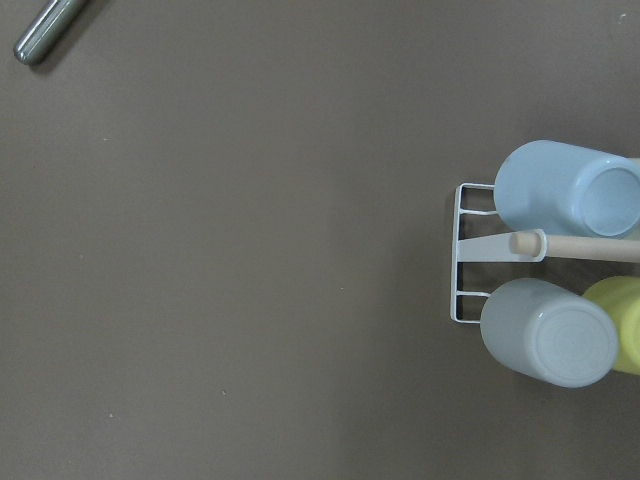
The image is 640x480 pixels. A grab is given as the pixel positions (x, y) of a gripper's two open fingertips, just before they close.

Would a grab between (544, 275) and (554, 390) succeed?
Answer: Yes

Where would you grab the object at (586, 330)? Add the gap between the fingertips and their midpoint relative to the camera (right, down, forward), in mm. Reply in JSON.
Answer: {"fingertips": [[514, 391], [589, 285]], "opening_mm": 88, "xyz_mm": [156, 64, 314]}

